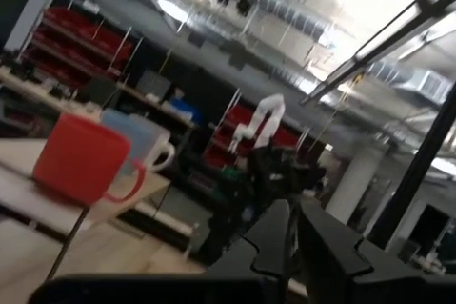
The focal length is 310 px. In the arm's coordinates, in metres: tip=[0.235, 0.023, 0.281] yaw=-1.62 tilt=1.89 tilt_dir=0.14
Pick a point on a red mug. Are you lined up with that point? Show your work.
Red mug: pixel (84, 160)
Where the gripper would land if lowered vertically: below the image
Offset right in the image ≈ -0.212 m
Offset up in the image ≈ 0.241 m
Image right, in the arm's axes = (cos(yaw), sin(yaw)) = (cos(-1.62), sin(-1.62)) = (-0.049, -0.999)
Image up, in the arm's axes = (-sin(yaw), cos(yaw)) = (0.999, -0.049)
Move = offset right × image right + offset up × image up = -0.212 × (-0.049, -0.999) + 0.241 × (0.999, -0.049) = (0.251, 0.200) m
New position = tip + move = (0.235, 0.023) + (0.251, 0.200) = (0.486, 0.223) m
Length of the move = √(0.251² + 0.200²) = 0.321 m
Lined up (within 0.02 m)? 0.321 ≥ 0.02, so no
